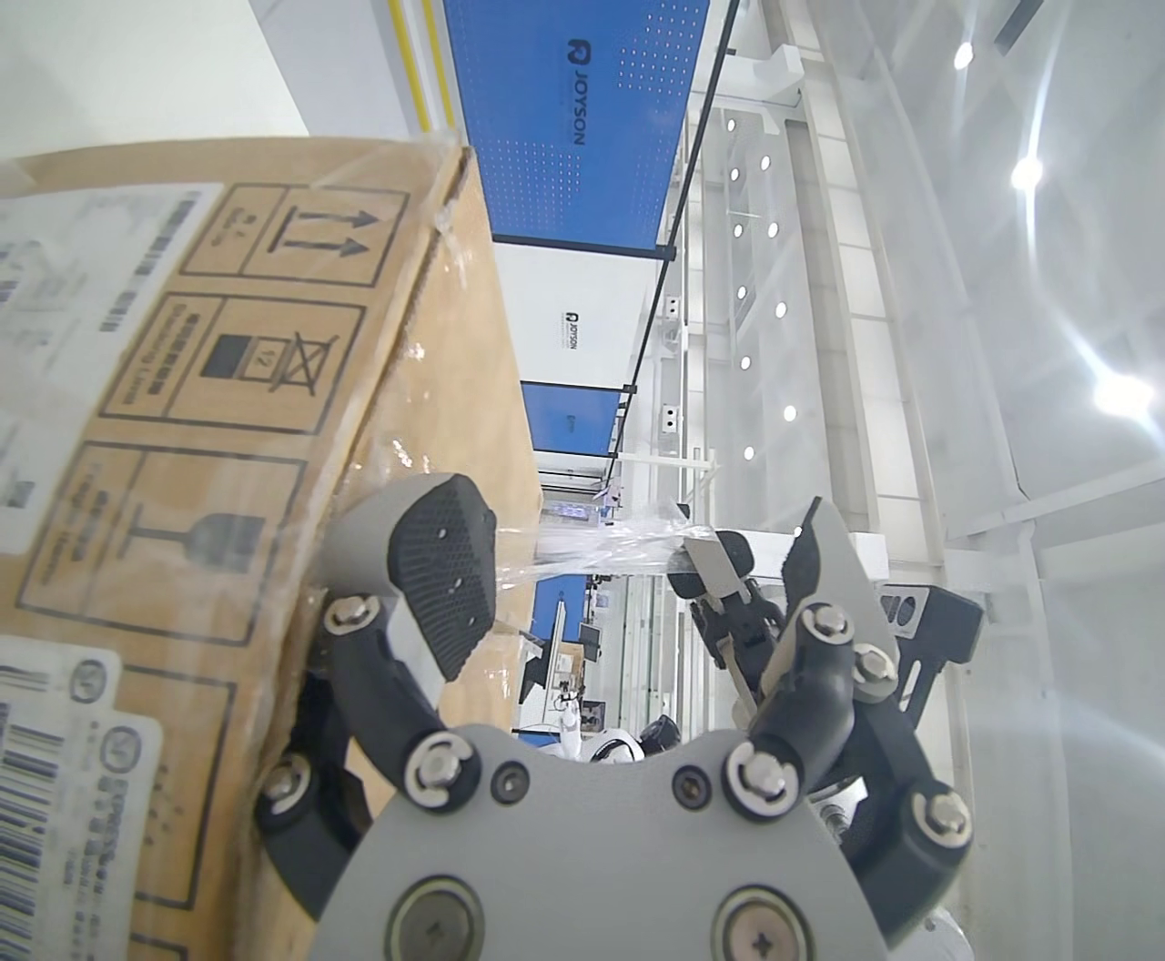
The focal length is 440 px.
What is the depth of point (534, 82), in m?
1.637
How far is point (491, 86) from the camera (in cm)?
166.8
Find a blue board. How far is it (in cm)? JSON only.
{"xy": [572, 91], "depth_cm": 166.1}
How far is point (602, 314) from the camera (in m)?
2.835
